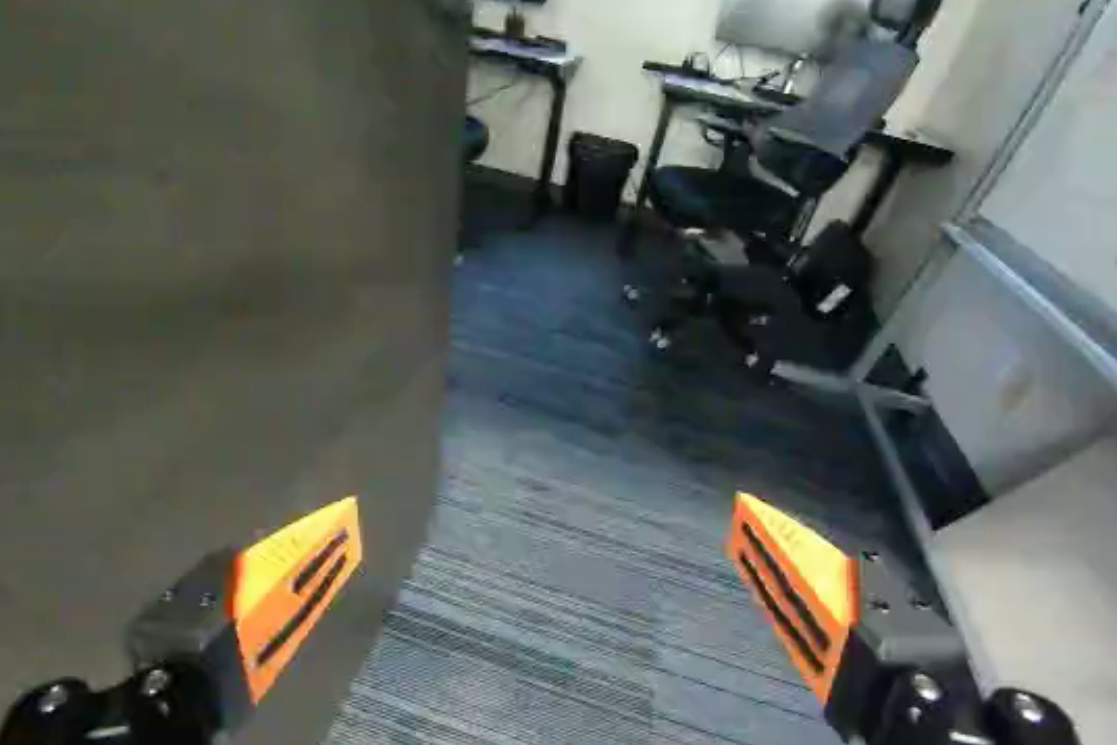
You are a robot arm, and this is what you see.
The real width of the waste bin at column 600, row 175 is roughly 0.32 m.
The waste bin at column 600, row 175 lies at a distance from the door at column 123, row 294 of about 2.65 m.
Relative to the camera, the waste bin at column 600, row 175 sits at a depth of 2.61 m.
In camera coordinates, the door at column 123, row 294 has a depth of 0.26 m.
